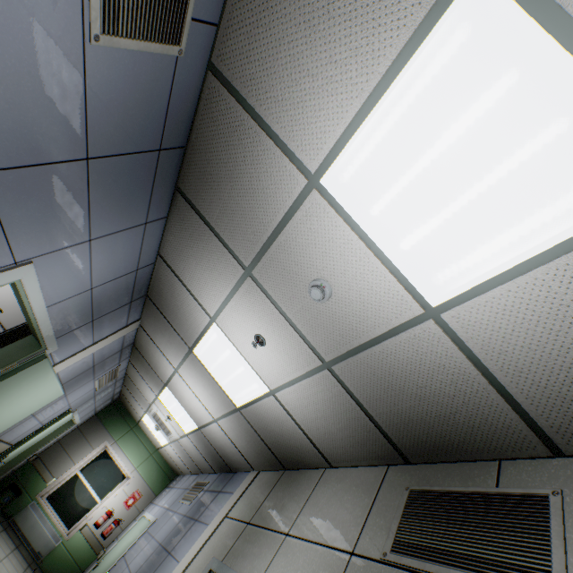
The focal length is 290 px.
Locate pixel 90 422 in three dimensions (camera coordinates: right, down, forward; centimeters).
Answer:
(-575, 399, 842)

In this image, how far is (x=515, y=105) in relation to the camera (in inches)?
41.2

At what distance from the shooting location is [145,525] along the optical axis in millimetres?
6441

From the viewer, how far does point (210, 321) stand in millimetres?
3201

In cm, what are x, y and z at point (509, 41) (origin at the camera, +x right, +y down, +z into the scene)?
(77, -84, 99)

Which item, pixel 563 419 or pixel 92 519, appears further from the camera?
pixel 92 519

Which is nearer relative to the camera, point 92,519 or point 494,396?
point 494,396

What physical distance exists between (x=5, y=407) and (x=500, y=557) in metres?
4.78

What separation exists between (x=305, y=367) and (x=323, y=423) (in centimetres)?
66

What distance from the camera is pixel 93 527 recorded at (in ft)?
24.3

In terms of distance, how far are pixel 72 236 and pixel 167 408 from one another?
15.9 feet

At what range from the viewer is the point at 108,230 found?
2.38 metres

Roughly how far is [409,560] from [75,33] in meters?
3.10

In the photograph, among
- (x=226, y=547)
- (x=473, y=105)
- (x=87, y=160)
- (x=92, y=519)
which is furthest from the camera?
(x=92, y=519)

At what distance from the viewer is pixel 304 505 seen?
2.79m

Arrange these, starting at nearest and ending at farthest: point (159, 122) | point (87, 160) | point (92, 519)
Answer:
point (87, 160) → point (159, 122) → point (92, 519)

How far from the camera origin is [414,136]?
1.27 metres

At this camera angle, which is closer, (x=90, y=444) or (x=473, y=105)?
(x=473, y=105)

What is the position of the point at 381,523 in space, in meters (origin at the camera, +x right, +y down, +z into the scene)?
(0.66, 1.64, 1.98)

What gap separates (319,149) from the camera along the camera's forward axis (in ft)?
5.13

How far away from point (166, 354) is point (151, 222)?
253cm

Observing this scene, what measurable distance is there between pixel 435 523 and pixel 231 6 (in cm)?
311

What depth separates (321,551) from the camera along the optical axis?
2.15 meters
